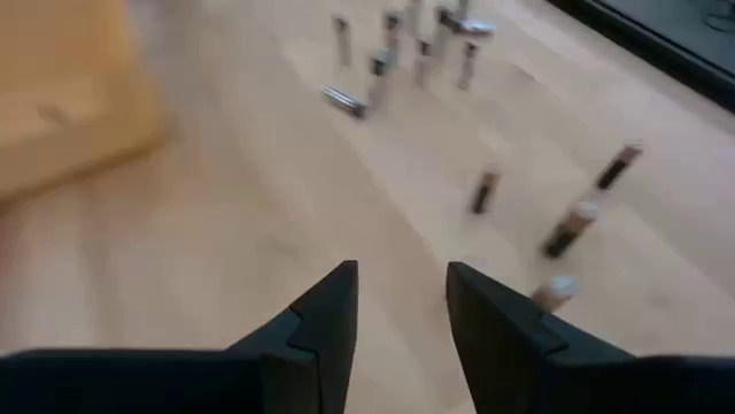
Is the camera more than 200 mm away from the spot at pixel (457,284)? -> No
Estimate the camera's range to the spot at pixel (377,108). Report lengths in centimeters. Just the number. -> 32.0
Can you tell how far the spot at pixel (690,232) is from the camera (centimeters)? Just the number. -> 25.0
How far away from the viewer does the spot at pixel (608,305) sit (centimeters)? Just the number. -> 22.2
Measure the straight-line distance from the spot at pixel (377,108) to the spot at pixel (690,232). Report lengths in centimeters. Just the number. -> 24.5
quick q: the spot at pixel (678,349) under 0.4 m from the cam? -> Yes
